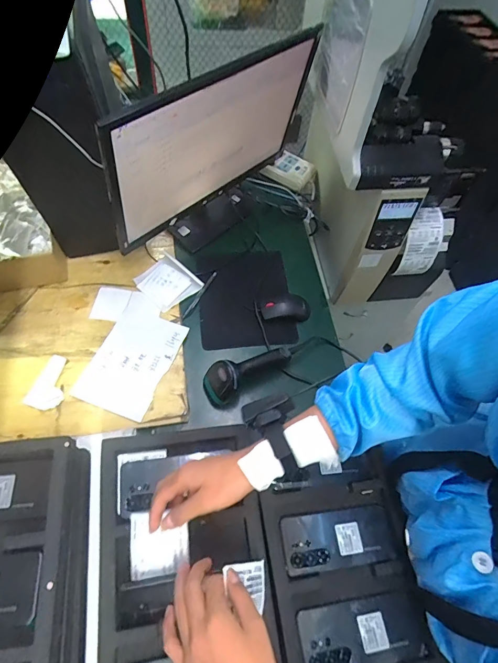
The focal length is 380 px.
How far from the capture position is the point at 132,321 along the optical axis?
30.85 inches

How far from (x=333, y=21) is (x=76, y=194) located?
590 mm

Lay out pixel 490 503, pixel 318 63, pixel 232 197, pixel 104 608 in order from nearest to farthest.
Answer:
pixel 490 503 → pixel 104 608 → pixel 318 63 → pixel 232 197

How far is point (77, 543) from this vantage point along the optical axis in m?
0.512

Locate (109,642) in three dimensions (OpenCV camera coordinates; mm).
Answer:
(-167, 374, 452)

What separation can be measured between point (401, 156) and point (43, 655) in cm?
88.3

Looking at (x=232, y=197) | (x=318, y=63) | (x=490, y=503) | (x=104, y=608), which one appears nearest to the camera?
(x=490, y=503)

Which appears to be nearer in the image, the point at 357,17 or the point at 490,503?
the point at 490,503

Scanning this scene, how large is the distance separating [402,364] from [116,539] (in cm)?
43.2

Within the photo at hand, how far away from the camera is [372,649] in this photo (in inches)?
20.17

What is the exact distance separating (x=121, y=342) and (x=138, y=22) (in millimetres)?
731

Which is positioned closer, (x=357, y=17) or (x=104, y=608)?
(x=104, y=608)

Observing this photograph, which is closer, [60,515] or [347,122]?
[60,515]

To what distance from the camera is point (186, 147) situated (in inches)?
28.08

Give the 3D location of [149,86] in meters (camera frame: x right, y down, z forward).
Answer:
(-0.254, -0.627, 0.963)

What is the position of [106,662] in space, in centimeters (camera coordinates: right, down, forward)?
(-16.8, 39.1, 44.5)

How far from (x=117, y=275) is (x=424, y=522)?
737 millimetres

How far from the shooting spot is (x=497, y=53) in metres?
1.646

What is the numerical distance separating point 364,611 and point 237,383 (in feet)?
1.260

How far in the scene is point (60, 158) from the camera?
63.6cm

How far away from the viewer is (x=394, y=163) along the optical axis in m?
0.663

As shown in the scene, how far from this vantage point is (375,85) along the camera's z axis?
577mm

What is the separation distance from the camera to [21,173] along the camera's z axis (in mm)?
654
